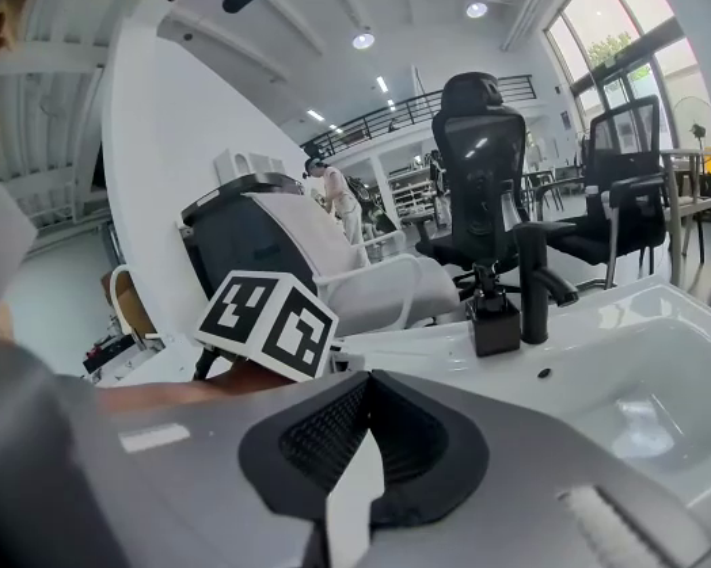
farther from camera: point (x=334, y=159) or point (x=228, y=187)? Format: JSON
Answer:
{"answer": "point (x=334, y=159)"}
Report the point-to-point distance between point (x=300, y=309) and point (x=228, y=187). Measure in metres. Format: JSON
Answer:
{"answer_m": 0.81}
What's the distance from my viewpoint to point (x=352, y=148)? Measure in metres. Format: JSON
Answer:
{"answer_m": 5.02}
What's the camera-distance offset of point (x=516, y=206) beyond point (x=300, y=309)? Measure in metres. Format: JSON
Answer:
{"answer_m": 0.54}
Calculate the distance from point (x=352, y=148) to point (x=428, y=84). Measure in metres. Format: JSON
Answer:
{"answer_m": 2.72}
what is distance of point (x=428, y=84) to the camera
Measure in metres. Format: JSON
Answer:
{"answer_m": 3.71}
